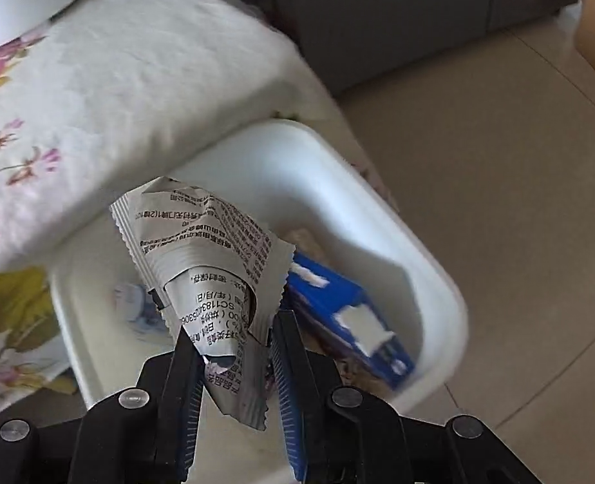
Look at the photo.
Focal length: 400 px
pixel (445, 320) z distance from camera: 8.6 in
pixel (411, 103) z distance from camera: 24.2 in
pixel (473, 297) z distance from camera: 18.7 in
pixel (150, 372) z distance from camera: 3.5 in
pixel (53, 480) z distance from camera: 2.3 in
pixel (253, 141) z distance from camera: 11.2 in
